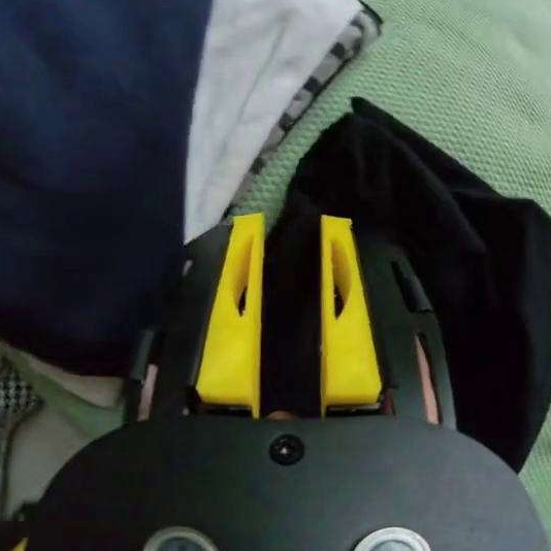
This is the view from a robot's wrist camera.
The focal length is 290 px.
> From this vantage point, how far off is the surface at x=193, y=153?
~15.8 cm
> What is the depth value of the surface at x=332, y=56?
~16.4 cm
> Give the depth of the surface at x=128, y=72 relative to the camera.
~10.8 cm
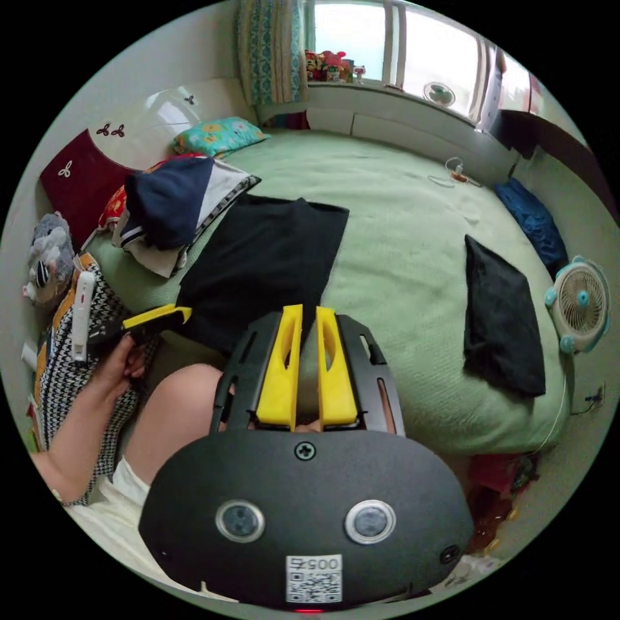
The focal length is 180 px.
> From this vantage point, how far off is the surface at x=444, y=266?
~31.5 cm
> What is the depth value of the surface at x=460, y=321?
~25.9 cm
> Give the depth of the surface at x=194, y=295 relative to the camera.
~29.1 cm
